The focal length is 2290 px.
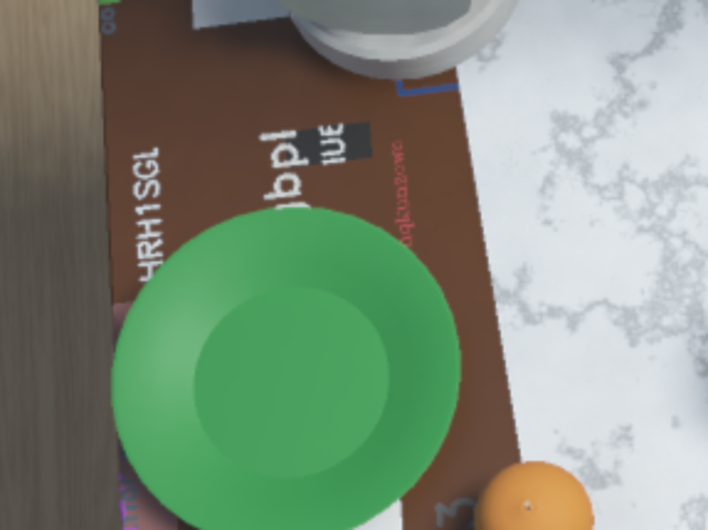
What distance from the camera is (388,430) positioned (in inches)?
48.50

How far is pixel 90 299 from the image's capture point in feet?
6.618

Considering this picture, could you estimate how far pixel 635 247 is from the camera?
1248 mm

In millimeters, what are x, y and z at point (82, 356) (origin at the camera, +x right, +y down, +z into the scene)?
(-233, 79, 2001)

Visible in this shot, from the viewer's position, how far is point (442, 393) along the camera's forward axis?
48.13 inches

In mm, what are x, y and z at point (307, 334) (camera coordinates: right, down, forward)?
(-26, 38, 1261)

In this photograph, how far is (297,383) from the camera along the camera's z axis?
1.253m

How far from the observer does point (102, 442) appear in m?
1.973

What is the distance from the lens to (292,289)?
50.05 inches

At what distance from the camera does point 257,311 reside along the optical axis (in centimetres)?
127.1

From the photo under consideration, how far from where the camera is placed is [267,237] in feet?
4.172
